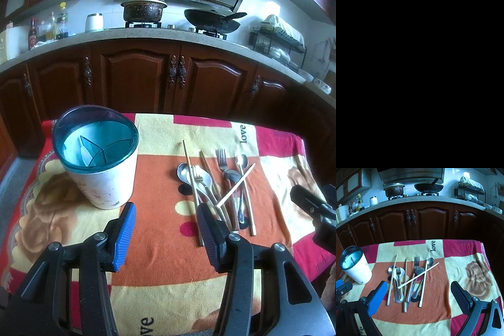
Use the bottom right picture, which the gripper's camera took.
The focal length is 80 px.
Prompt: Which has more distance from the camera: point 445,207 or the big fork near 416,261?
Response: point 445,207

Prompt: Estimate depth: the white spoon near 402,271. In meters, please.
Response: 0.311 m

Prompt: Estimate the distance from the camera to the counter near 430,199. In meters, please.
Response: 0.570 m

